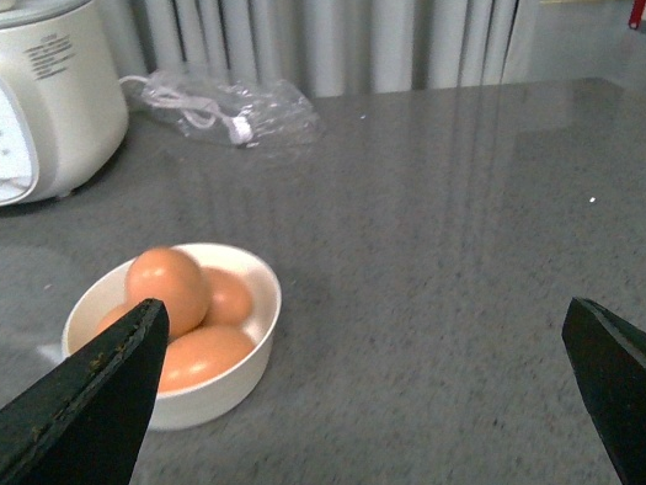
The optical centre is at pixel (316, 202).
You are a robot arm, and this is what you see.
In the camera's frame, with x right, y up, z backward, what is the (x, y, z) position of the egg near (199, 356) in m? (-0.060, -0.078, -0.248)
